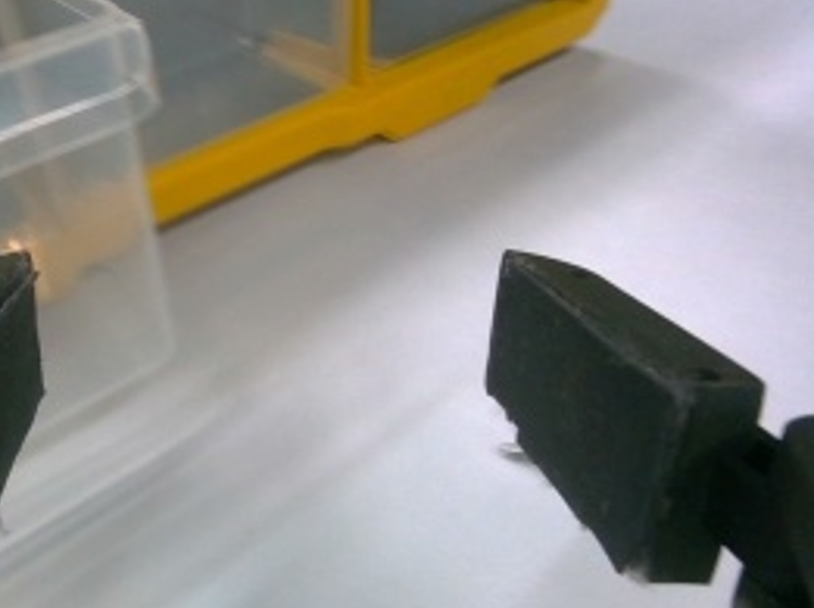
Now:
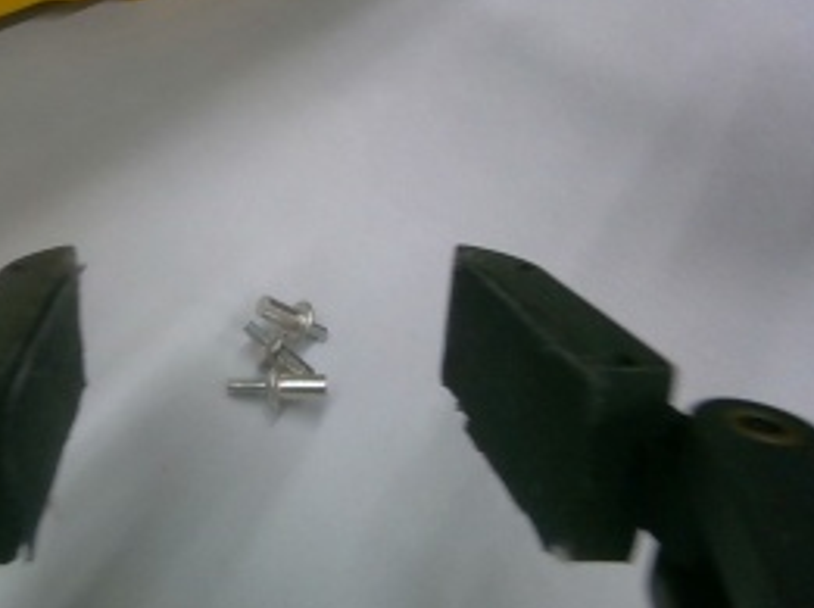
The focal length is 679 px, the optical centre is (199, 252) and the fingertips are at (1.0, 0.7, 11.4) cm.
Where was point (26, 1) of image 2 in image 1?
[308, 151]
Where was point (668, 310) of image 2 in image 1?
out of view
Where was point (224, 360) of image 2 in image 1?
[495, 430]
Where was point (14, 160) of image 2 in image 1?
[306, 271]
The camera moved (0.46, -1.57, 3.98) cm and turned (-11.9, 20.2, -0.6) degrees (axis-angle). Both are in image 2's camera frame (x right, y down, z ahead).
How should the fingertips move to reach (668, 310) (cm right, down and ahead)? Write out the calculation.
In image 1: out of view, so can't triangulate
Depth by eye ≈ 16.4 cm
Right of the camera ≈ 11.5 cm
Down from the camera ≈ 1.4 cm
From the fingertips = (right, down, depth) - fingertips = (11.5, 1.4, 16.4) - (1.0, 0.7, 11.4) = (10.5, 0.7, 5.0) cm
Between the fingers? no
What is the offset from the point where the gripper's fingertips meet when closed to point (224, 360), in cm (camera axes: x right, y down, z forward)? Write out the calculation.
In image 1: (495, 430)
Lens distortion: small
With the camera's turn undone = (495, 430) rotated by (11.9, -20.2, 0.6) degrees = (233, 277)
Disparity in y = 277 - 360 = -83 px
Pixels from centre = 277 - 252 = 25 px
Depth = (focal length * move down - pixels from centre * move ahead) / disparity = (679 * (-1.57) - 25 * 3.98) / (-83) = (-1066.03 - 99.5) / (-83) = -1165.53 / (-83) = 14.0 cm
Right of the camera = (x - centre x) * depth / focal length = (224 - 199) * 14.0 / 679 = 0.5 cm
Down from the camera = (y - centre y) * depth / focal length = (360 - 252) * 14.0 / 679 = 2.2 cm
From the fingertips = (right, down, depth) - fingertips = (0.5, 2.2, 14.0) - (1.0, 0.7, 11.4) = (-0.5, 1.5, 2.6) cm
Between the fingers? no
